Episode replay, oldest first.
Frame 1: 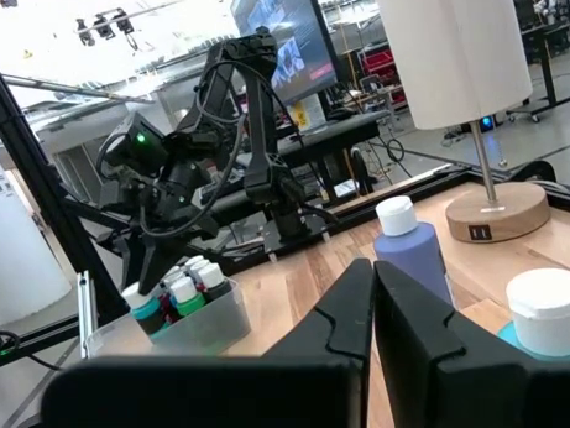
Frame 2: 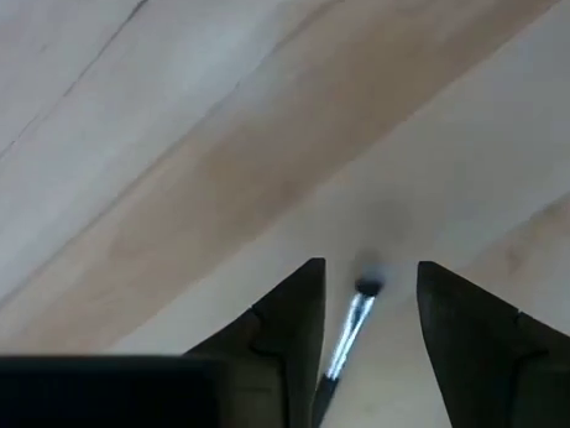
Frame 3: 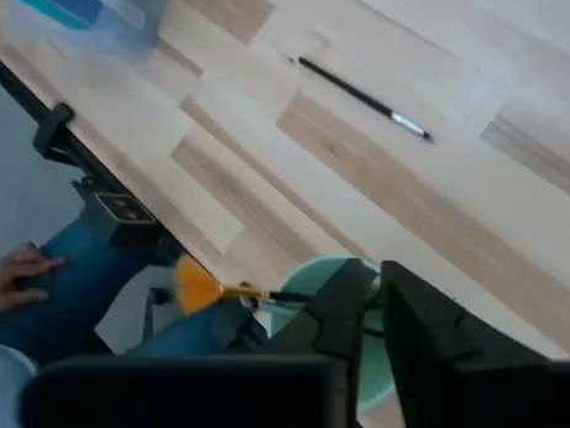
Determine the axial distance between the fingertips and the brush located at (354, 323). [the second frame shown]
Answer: around 1.0cm
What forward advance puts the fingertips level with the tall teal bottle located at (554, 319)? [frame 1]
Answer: around 4.7cm
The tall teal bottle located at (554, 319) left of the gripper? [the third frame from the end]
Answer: no
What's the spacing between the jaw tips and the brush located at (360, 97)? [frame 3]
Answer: around 25.7cm
